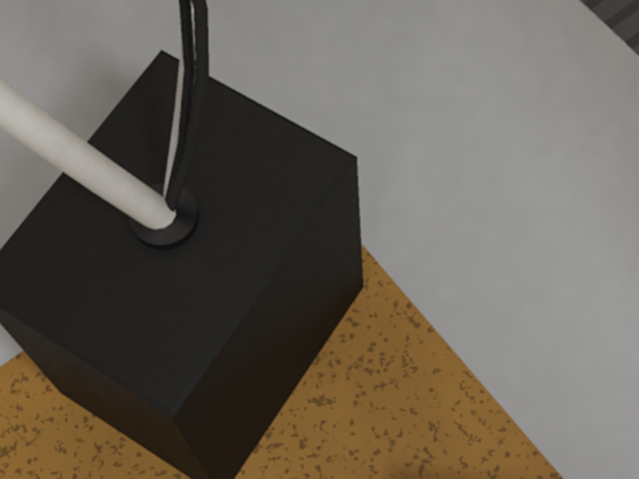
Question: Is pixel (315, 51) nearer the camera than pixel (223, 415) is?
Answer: no

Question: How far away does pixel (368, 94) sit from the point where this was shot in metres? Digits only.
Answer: 0.630

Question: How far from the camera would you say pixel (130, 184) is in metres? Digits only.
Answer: 0.418

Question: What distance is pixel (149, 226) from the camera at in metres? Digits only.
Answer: 0.439

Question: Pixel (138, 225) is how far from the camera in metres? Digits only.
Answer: 0.443

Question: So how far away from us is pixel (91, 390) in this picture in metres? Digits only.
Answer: 0.488

